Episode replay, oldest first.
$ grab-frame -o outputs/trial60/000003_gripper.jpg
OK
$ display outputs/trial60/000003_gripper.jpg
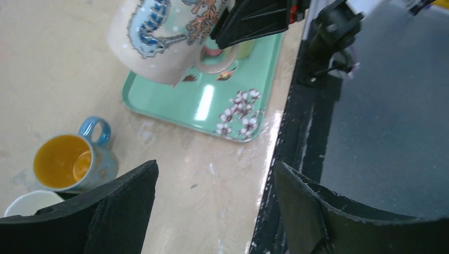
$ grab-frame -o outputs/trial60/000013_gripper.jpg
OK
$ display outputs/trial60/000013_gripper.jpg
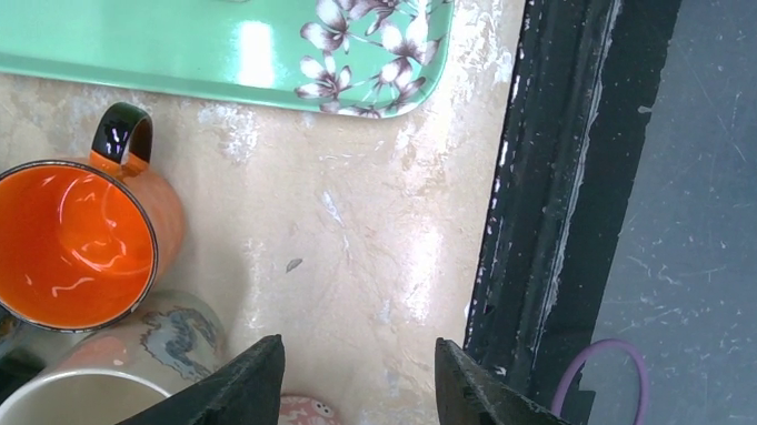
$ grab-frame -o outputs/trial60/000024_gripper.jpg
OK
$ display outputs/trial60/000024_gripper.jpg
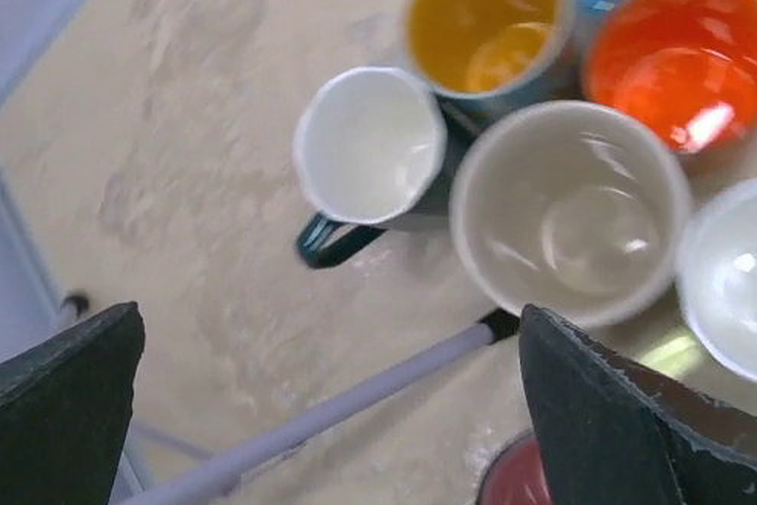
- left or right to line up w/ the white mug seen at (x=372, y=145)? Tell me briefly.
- Pretty sure it's right.
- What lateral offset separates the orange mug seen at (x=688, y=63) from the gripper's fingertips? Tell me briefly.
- Close to 184 mm to the right.
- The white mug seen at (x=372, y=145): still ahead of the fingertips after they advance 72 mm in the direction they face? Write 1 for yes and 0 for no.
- 1
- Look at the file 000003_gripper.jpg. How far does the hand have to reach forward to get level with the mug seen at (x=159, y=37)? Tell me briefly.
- Roughly 113 mm ahead of the tips.
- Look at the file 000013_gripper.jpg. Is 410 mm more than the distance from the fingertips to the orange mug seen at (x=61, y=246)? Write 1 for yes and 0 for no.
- 1
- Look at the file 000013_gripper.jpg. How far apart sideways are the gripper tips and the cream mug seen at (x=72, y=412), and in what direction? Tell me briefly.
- Roughly 152 mm to the left.
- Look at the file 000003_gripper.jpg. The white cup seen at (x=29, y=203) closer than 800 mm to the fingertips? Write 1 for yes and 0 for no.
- 1
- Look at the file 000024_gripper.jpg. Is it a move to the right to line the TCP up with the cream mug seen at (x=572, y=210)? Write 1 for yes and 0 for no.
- 1
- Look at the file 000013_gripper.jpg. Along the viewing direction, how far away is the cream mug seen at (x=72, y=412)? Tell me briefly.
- It's 243 mm away.
